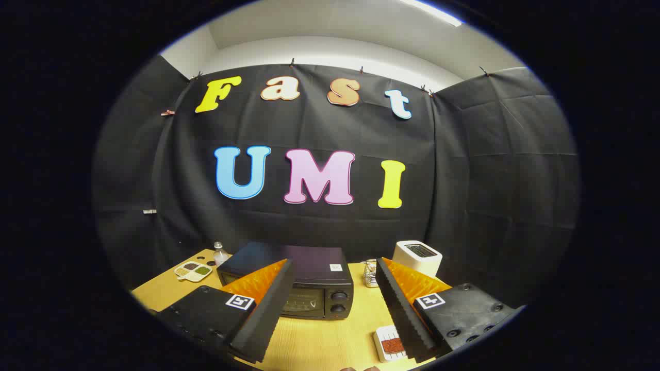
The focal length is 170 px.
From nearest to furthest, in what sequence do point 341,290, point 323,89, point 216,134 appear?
point 341,290, point 216,134, point 323,89

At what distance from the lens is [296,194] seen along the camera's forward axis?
2.739 feet

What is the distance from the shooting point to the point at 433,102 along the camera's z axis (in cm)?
101.5

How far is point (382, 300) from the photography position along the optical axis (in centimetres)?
42.4

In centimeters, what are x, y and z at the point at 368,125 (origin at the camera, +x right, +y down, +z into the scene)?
(20.4, -45.9, 92.5)

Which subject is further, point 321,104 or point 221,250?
point 321,104

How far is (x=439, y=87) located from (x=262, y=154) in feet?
5.385

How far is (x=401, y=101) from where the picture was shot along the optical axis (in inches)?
38.52

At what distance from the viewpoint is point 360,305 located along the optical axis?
1.353 feet

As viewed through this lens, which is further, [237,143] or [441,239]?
[441,239]

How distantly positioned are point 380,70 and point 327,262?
1.481 m

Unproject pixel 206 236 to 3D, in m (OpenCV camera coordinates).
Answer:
(-0.709, 0.279, 0.705)

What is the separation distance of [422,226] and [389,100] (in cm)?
101.2

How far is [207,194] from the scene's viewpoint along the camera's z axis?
28.11 inches

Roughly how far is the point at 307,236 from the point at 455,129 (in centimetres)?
126.3

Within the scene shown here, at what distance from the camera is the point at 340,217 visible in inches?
34.30

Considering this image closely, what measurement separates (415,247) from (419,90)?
1338 mm

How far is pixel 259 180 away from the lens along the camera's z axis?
797mm

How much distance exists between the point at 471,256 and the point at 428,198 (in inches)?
21.98

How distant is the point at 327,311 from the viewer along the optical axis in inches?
12.27

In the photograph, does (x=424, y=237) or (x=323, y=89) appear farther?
(x=424, y=237)

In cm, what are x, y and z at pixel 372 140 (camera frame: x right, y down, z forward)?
(21.5, -34.1, 91.9)

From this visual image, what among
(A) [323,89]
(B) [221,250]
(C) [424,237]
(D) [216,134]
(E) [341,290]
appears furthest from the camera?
(C) [424,237]
